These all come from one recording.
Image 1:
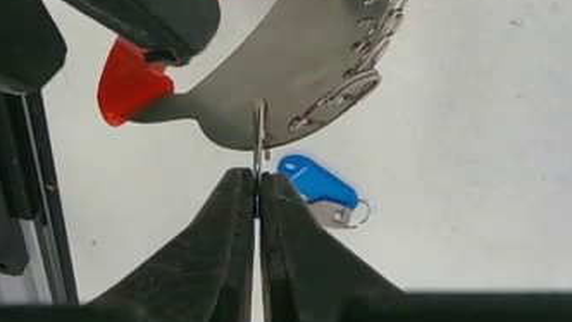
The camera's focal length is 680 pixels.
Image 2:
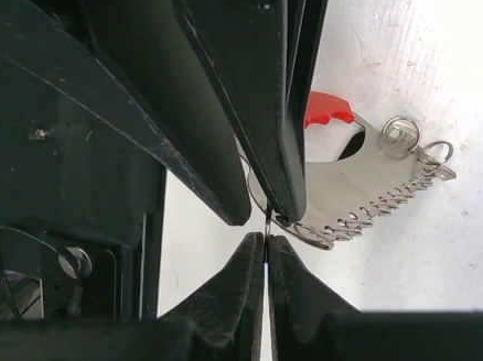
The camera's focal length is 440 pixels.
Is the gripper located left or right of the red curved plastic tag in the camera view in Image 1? right
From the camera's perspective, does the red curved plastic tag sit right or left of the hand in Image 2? right
